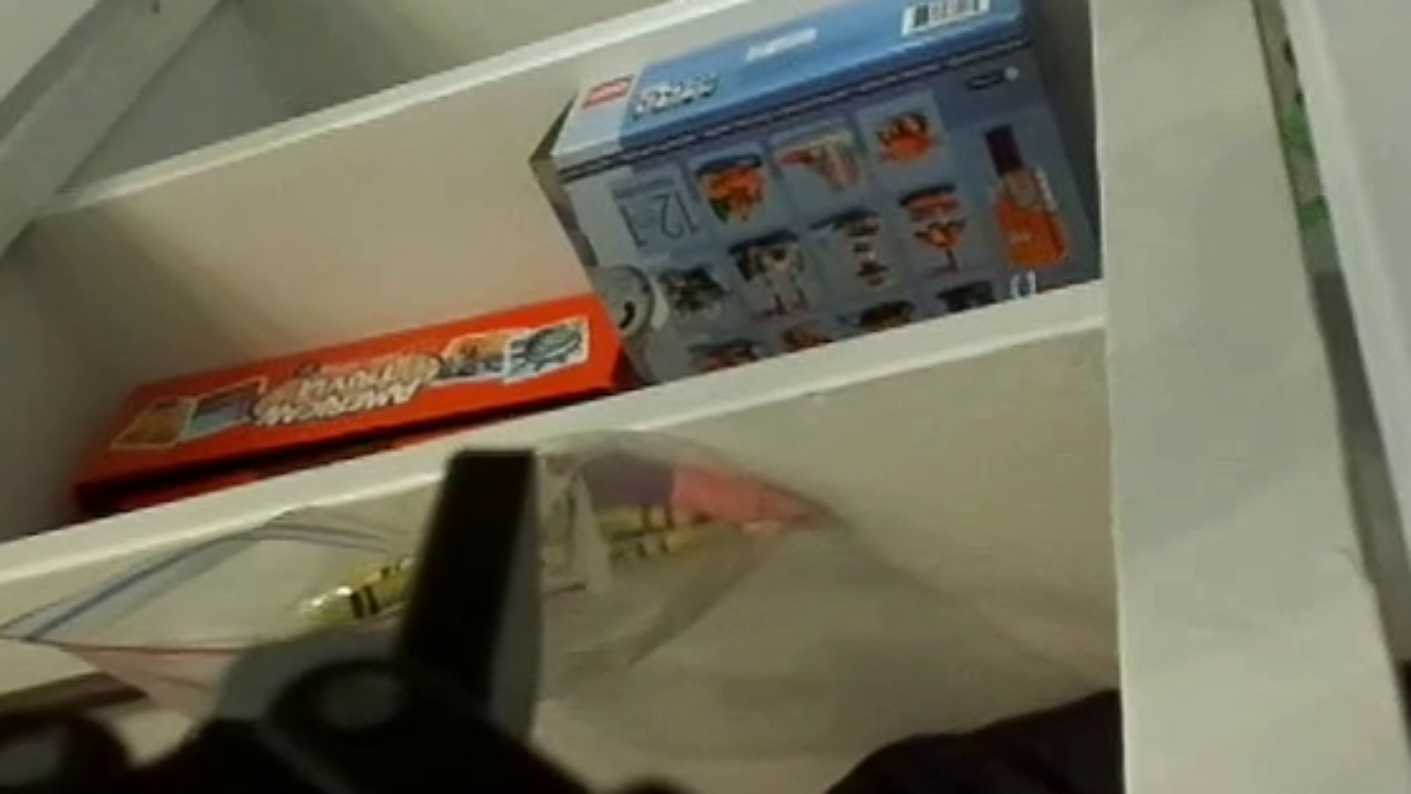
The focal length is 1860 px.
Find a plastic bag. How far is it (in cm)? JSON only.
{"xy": [661, 523], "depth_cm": 50.0}
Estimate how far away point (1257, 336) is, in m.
0.39
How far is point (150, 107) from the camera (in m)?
0.98
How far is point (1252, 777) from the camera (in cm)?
29.8
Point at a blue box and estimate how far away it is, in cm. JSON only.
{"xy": [808, 181], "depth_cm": 71.6}
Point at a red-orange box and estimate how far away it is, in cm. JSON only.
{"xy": [222, 427], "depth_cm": 84.9}
